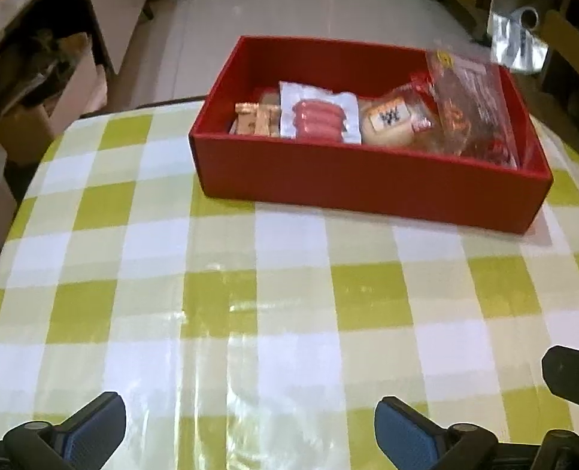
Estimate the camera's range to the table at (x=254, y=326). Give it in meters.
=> 0.303 m
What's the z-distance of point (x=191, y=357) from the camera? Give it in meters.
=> 0.288 m
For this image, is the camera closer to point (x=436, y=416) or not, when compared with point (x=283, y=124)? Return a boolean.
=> True
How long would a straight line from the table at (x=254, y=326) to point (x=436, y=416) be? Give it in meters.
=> 0.138 m
